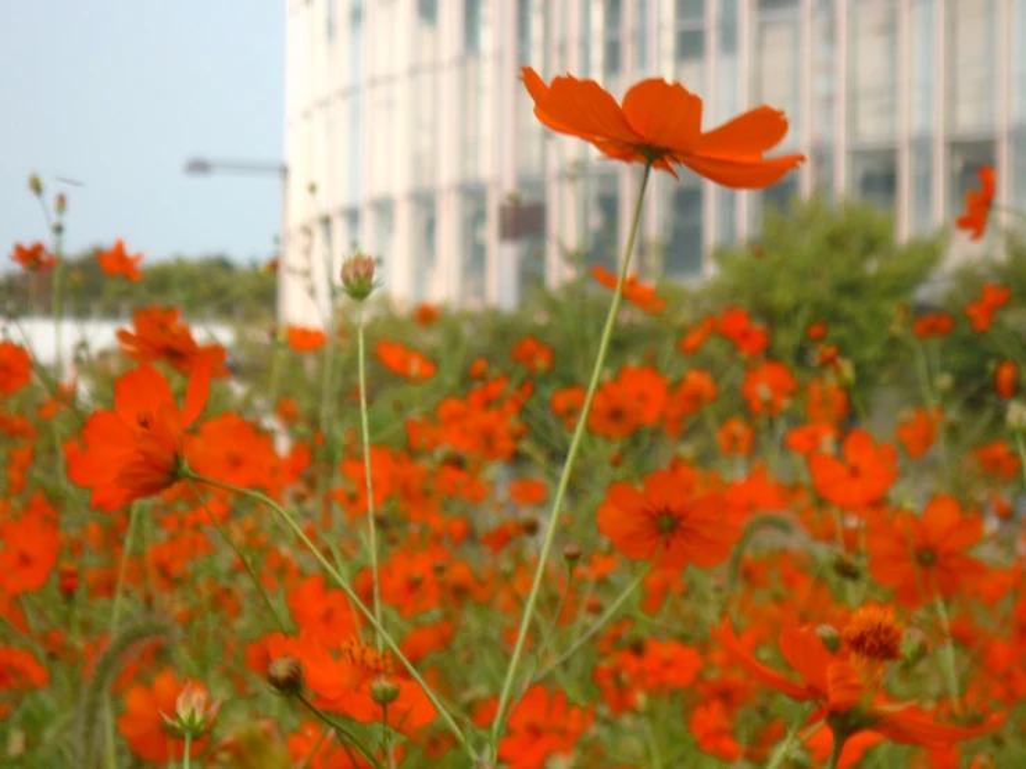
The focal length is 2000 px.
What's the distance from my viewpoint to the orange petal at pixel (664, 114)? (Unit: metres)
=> around 0.456m
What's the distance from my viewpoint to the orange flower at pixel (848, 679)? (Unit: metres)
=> around 0.403m
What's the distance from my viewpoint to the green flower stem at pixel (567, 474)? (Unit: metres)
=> around 0.411m
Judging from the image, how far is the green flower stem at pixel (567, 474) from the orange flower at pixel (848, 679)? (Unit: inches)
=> around 2.8in
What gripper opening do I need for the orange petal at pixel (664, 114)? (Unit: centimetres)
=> around 1.9cm
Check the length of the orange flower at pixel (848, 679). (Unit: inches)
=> around 2.3in
